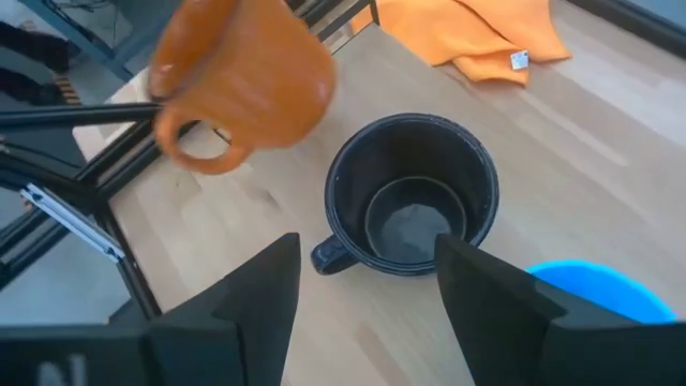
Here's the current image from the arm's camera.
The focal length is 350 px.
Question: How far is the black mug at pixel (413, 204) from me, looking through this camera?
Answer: 28.7 cm

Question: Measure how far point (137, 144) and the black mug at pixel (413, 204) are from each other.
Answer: 51.5 cm

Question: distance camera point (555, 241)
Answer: 39.0 cm

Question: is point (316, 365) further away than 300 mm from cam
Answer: yes

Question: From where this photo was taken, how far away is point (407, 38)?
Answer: 51.1 cm

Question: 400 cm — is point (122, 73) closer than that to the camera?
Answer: yes

